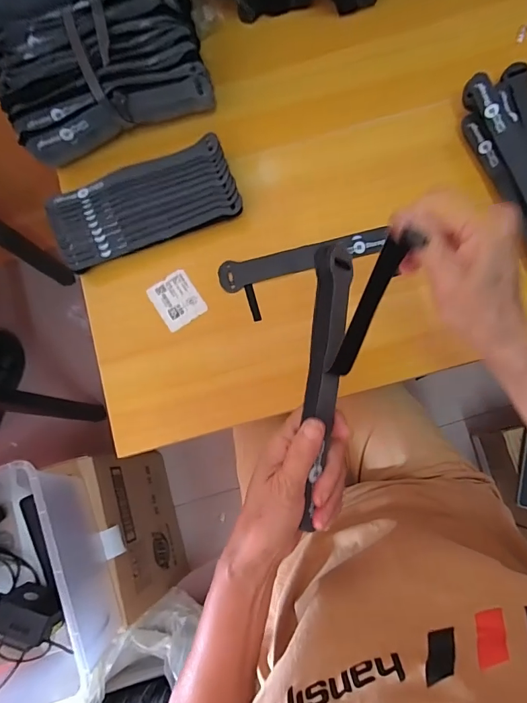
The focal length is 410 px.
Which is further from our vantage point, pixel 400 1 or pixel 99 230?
pixel 400 1

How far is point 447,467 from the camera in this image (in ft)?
1.476

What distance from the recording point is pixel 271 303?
18.35 inches

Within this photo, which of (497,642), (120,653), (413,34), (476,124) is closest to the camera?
(497,642)

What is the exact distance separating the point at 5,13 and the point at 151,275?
30.8cm

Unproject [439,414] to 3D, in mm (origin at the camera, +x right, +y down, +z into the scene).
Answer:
(421, 152, 916)

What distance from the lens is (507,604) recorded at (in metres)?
0.210

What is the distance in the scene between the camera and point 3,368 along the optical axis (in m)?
1.037

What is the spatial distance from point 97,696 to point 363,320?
2.393 ft

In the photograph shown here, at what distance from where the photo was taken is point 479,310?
243 mm

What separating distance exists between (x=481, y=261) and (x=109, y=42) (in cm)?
43.8

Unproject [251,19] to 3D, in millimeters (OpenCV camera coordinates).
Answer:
(-9, -389, 547)

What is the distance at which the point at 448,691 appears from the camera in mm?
171

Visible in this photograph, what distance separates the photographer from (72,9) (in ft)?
1.605

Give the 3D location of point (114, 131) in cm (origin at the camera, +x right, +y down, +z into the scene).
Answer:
(-16.3, -24.1, 51.6)

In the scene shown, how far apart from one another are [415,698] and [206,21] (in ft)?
2.221

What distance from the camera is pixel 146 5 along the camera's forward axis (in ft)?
1.536

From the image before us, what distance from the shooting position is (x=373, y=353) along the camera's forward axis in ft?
1.562

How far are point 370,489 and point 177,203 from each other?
386 mm

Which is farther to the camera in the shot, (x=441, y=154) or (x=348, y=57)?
(x=348, y=57)

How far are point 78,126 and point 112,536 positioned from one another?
1.828 feet

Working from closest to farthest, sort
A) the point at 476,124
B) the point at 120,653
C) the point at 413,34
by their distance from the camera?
the point at 476,124 → the point at 413,34 → the point at 120,653

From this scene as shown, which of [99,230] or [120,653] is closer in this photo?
[99,230]
